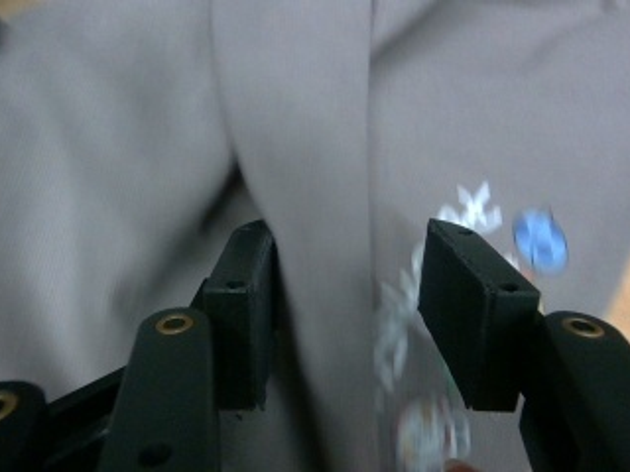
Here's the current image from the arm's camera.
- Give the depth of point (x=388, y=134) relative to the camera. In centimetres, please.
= 14.0
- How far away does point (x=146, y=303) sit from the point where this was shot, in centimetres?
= 9.9
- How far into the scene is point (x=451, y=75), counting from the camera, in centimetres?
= 16.4
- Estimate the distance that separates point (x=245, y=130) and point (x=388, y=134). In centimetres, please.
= 5.0
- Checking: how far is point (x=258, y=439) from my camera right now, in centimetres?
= 8.9
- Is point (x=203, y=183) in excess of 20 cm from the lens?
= no
